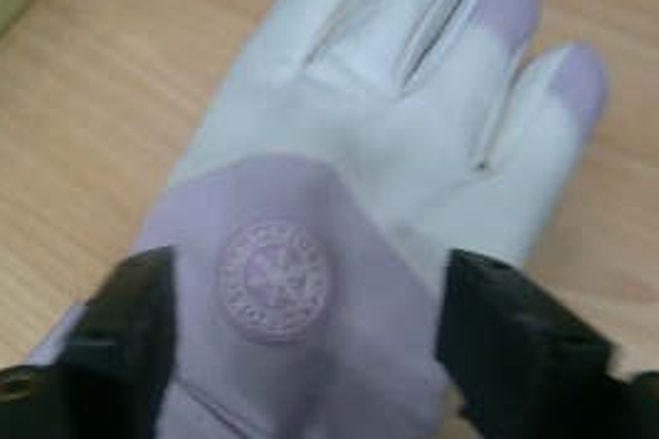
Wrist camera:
Would a coin placed midway between the glove and the round embossed badge be on the right of the round embossed badge in the photo?
Yes.
In a pixel editor, which arrow, right or left, would you hold to drag a marker placed on the glove over to the round embossed badge?
Left.
Sliding a ruler held flat across the picture from its bottom edge upward, which of the round embossed badge or the glove does the ruler reach first?
The round embossed badge.
